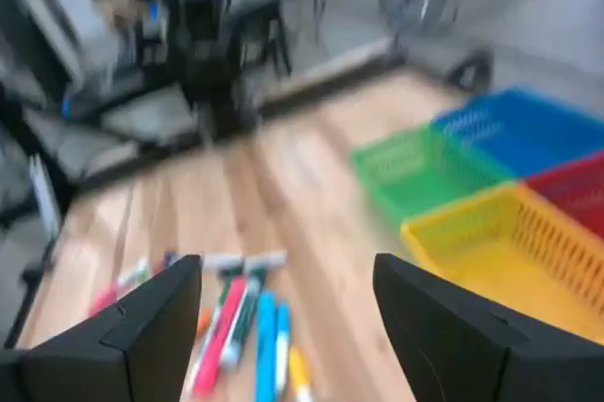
Input: The red basket seen at (583, 186) is the destination. Which way should the blue marker seen at (266, 307) be pushed: left or right?
Output: right
Input: Given the red basket seen at (583, 186), is the blue marker seen at (266, 307) down or up from it in the picture?
Output: down
Input: Would a 50 cm forward shift leave the gripper's fingertips beyond the red basket seen at (583, 186)?
Output: yes
